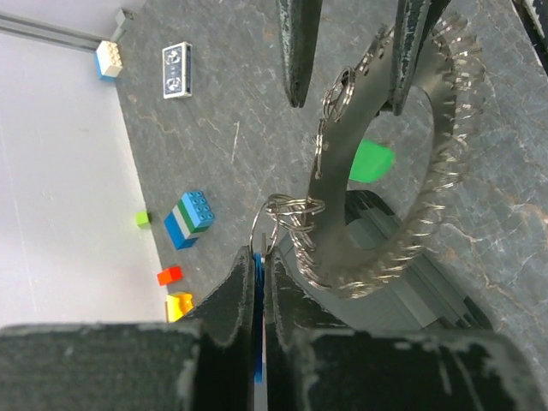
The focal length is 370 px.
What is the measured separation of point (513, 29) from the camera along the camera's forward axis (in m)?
0.345

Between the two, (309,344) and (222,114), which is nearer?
(309,344)

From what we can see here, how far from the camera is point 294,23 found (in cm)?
11.3

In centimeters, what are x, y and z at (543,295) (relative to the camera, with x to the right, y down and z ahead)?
(25.0, 8.4, 34.6)

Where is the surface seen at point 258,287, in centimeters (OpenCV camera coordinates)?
(-0.4, 2.3, 10.2)

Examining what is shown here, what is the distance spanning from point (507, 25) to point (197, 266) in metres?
0.574

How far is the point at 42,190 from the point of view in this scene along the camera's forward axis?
68.9cm

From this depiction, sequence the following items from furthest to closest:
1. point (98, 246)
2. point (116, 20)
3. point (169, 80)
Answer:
point (116, 20)
point (98, 246)
point (169, 80)

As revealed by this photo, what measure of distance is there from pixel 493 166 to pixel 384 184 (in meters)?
0.114

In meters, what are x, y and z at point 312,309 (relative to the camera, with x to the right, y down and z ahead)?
(0.009, 0.024, 0.085)

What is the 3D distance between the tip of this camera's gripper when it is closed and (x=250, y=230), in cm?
44.4

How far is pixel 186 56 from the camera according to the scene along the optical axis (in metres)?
0.644

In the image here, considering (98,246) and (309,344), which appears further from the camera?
(98,246)

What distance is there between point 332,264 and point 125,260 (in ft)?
2.240

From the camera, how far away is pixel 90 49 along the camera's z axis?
846mm

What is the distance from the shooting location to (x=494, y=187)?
14.37 inches

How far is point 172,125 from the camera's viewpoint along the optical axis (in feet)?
2.322

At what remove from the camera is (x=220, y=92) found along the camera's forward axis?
0.611m

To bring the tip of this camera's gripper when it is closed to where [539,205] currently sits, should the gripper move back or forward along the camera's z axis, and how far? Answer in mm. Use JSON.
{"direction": "forward", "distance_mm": 194}

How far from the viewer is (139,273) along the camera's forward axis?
77.0cm

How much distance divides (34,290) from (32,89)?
40.4 centimetres

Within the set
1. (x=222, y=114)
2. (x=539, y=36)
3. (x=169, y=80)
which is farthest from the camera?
(x=169, y=80)

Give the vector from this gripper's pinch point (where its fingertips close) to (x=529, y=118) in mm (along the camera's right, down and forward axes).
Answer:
(240, -99, 193)

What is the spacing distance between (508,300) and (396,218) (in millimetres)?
132

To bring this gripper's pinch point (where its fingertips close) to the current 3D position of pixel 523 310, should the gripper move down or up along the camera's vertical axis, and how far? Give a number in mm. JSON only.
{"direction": "down", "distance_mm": 82}

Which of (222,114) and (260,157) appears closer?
(260,157)

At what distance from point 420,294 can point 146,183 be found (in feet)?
2.040
